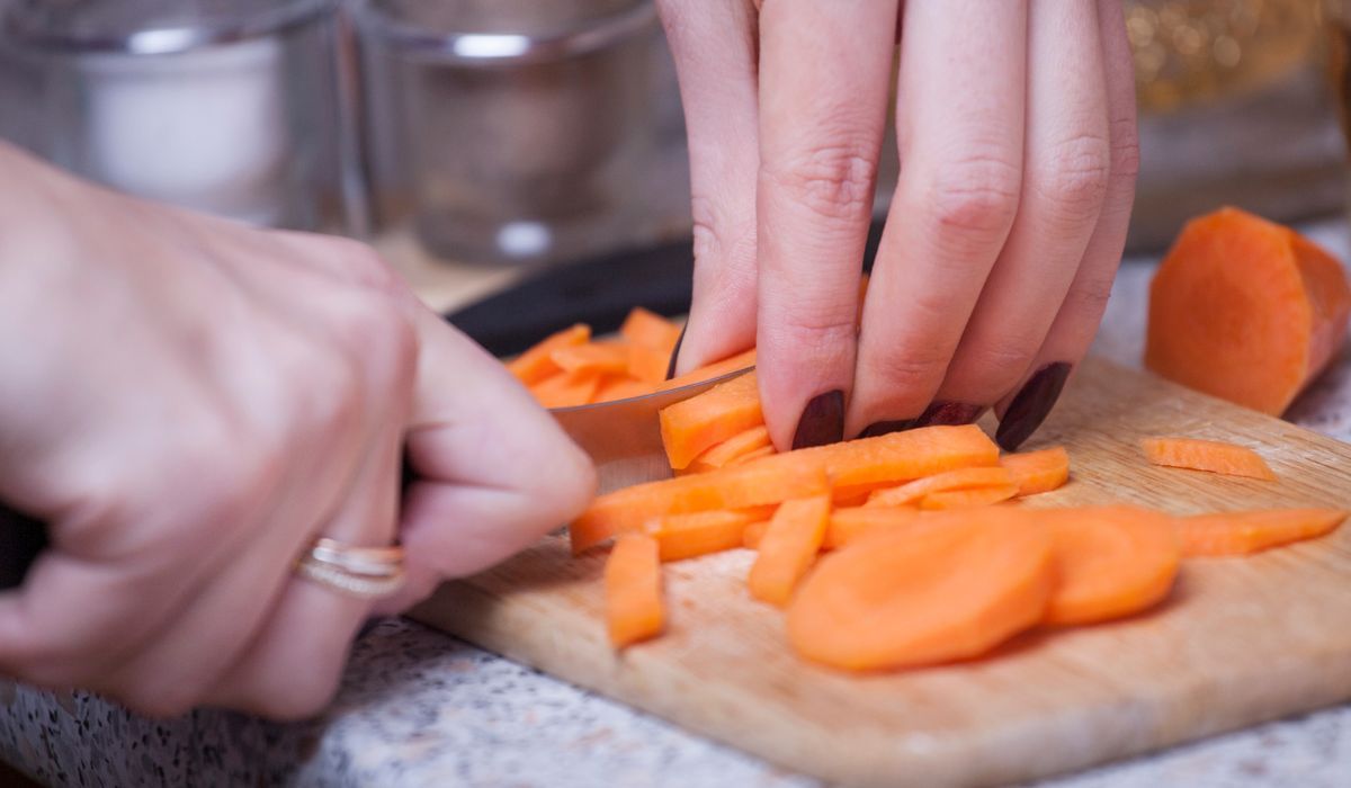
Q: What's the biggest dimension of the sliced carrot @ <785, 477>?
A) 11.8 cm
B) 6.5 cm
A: B
